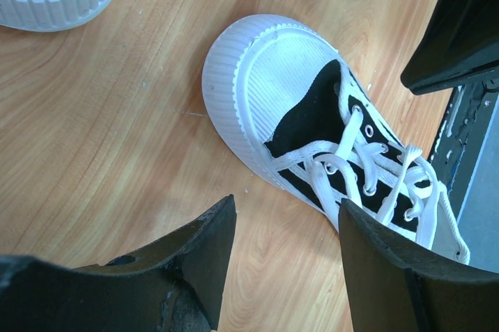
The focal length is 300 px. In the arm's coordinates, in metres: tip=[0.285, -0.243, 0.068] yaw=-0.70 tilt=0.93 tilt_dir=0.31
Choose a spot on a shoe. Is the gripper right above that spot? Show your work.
Shoe: pixel (302, 126)
Going straight down, the gripper lands at: (232, 182)
Error right in the image ≈ 0.024 m
Error up in the image ≈ 0.037 m
Image right, in the arm's axes = (cos(yaw), sin(yaw)) = (cos(-0.70), sin(-0.70)) = (0.765, -0.644)
Image up, in the arm's axes = (-sin(yaw), cos(yaw)) = (0.644, 0.765)
Move = error right * image right + error up * image up = 0.024 * (0.765, -0.644) + 0.037 * (0.644, 0.765) = (0.042, 0.013) m
Goal = tip + move = (0.285, -0.243) + (0.042, 0.013) = (0.327, -0.230) m
Length of the move = sqrt(0.042^2 + 0.013^2) = 0.044 m
Lined up (within 0.02 m)? 0.044 >= 0.02, so no
